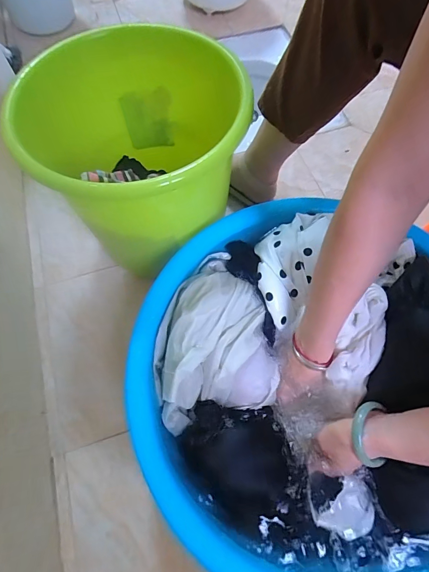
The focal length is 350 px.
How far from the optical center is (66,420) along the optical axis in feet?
1.864

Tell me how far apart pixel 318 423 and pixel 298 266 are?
0.659ft

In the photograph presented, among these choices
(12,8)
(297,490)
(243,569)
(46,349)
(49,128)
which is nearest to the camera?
(243,569)

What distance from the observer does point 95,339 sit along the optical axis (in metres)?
0.612

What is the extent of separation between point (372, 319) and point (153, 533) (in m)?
0.431

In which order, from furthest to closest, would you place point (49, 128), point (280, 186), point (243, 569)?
point (280, 186)
point (49, 128)
point (243, 569)

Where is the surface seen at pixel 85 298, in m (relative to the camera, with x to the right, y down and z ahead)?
(-0.240, 0.023, 0.654)

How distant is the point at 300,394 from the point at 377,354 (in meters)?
0.107

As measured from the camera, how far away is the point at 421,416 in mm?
345

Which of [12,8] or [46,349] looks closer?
[46,349]

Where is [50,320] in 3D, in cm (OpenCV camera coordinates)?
(-30.0, 6.2, 64.4)

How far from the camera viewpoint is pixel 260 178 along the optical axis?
667mm

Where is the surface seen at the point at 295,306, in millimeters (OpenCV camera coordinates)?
(113, 29, 478)

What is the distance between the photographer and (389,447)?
1.146 feet

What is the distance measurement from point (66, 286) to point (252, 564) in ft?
1.737

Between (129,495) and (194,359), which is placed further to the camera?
(129,495)

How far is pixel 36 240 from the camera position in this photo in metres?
0.710

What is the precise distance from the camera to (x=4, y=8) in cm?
93.8

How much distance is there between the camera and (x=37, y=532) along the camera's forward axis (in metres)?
0.452

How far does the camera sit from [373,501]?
15.37 inches

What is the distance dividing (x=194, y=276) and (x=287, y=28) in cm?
93.6

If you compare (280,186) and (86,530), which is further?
(280,186)

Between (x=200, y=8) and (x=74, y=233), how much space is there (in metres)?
0.816
